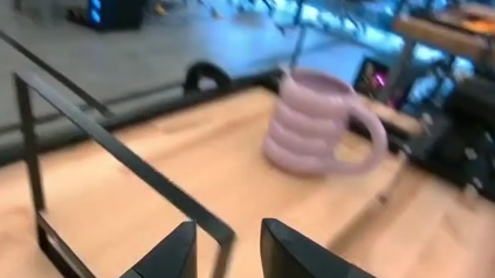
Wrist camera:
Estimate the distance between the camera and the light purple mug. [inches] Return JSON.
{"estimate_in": 16.1}
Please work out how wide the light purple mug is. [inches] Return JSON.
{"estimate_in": 4.9}
